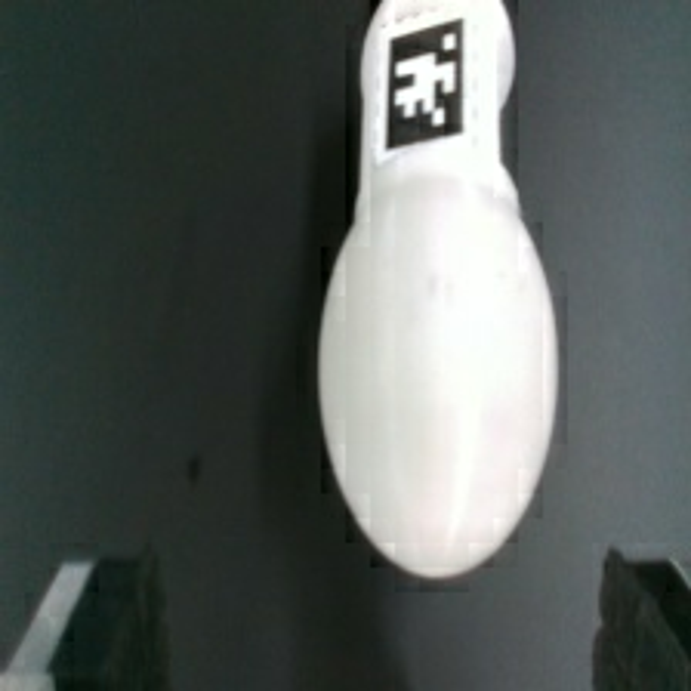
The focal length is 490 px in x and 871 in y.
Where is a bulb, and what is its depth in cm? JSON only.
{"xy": [442, 371], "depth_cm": 10.7}
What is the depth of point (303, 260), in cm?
16.4
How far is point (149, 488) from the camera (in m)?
0.154
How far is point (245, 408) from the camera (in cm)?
15.7
